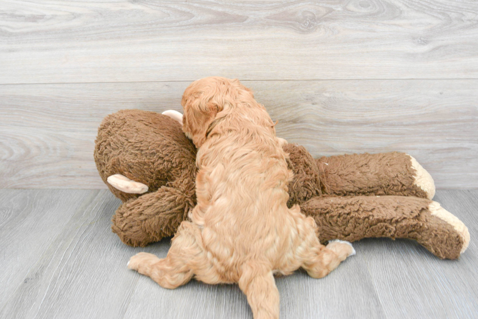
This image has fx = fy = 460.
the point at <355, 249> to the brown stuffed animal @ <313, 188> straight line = 11.2 cm
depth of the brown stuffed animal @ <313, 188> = 71.2 cm
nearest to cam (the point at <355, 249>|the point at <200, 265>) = The point at <200, 265>
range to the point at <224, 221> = 59.2 cm
